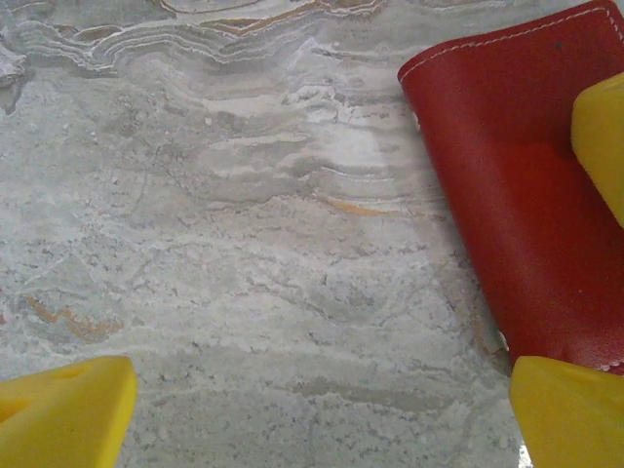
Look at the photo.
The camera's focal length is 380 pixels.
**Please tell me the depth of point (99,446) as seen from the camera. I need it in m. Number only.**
0.081

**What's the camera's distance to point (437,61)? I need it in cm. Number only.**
12.4

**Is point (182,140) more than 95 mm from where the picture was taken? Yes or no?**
Yes.

